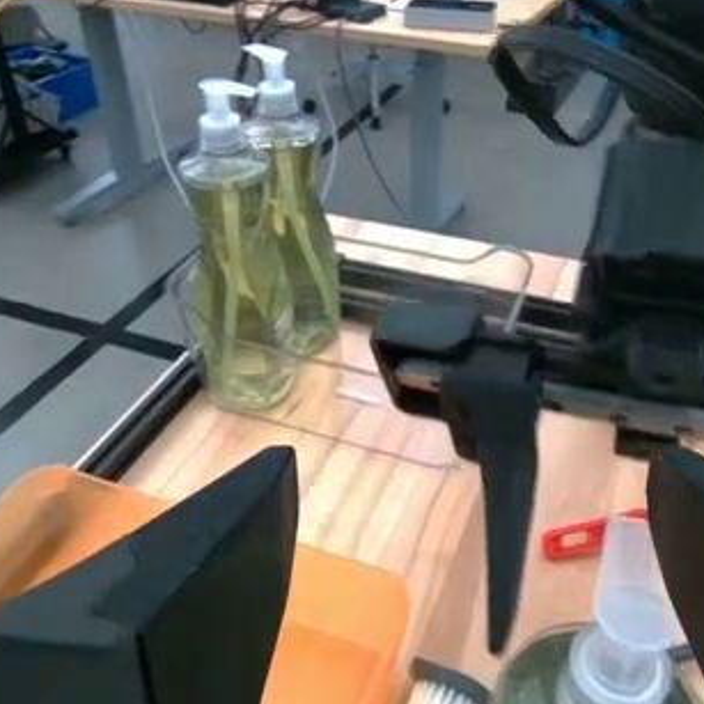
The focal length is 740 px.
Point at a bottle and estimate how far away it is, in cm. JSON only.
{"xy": [285, 134], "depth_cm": 54.5}
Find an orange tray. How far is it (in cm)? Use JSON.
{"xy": [63, 512], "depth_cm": 46.9}
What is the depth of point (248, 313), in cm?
55.8
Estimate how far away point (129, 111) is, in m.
2.700
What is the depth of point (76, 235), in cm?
251.7
